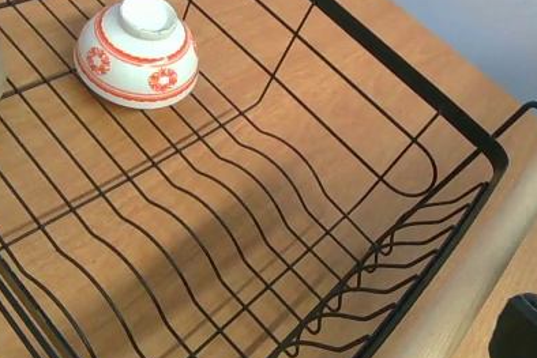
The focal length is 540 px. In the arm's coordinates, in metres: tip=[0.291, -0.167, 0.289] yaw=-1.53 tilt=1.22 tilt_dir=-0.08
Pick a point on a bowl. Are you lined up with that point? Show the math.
Bowl: pixel (135, 56)
Going straight down, the gripper lands: below the picture
Error right in the picture ~ -0.027 m
Error up in the picture ~ 0.304 m
Picture right, in the arm's axes = (cos(yaw), sin(yaw)) = (cos(-1.53), sin(-1.53)) = (0.041, -0.999)
Picture up, in the arm's axes = (-sin(yaw), cos(yaw)) = (0.999, 0.041)
Move = error right * picture right + error up * picture up = -0.027 * (0.041, -0.999) + 0.304 * (0.999, 0.041) = (0.303, 0.039) m
New position = tip + move = (0.291, -0.167) + (0.303, 0.039) = (0.594, -0.128) m
Distance to move = sqrt(0.303**2 + 0.039**2) = 0.305 m
Lined up (within 0.02 m)? 0.305 >= 0.02, so no
